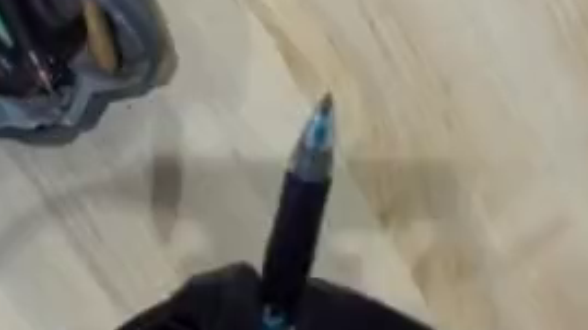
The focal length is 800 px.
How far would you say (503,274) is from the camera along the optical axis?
42.5 cm

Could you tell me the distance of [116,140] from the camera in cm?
38.7

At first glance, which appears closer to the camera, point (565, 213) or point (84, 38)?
point (84, 38)

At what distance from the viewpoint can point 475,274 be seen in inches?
16.60

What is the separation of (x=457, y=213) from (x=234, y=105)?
128 millimetres

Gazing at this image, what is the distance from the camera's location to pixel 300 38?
400 millimetres

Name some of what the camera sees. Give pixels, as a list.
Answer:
- pen (296,217)

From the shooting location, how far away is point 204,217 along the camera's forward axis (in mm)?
395

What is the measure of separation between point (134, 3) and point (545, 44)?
21.3 centimetres

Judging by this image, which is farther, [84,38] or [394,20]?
[394,20]

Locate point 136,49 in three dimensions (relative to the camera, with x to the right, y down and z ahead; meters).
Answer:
(-0.067, -0.049, 0.346)

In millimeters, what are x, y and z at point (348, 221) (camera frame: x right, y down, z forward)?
(28, 29, 408)

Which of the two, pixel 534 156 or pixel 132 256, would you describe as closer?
pixel 132 256

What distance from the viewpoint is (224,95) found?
0.39m

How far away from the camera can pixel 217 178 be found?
1.297ft

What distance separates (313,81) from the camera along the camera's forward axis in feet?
1.32

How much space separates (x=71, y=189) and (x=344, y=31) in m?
0.15

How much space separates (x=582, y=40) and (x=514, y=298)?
0.14m
